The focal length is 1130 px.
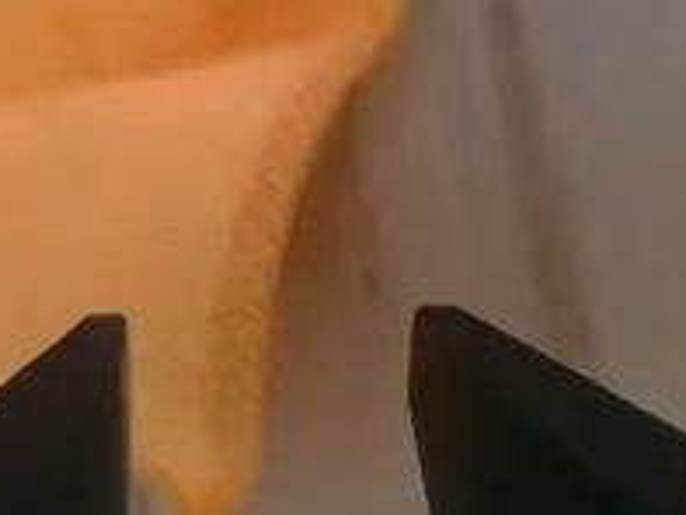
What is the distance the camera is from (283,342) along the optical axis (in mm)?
160

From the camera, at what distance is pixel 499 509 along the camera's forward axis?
3.48 inches

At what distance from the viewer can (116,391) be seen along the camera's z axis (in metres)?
0.090

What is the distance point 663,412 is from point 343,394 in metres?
0.042

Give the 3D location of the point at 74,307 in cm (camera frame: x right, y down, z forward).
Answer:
(-3.3, 0.6, 13.7)

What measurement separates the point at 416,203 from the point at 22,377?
81 mm

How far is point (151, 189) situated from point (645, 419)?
0.233 ft

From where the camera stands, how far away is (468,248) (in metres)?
0.158

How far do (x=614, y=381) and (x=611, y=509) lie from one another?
0.087m

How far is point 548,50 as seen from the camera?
6.19 inches

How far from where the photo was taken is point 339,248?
16.0cm

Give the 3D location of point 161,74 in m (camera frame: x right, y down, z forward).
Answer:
(-0.026, -0.026, 0.158)

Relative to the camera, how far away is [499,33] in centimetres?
15.8

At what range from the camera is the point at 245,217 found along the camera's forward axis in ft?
0.442

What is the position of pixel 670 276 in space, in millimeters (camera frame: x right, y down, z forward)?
(42, 2, 157)

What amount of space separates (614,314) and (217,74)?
61 mm

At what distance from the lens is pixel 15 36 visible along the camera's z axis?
159mm

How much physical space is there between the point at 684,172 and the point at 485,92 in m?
0.027
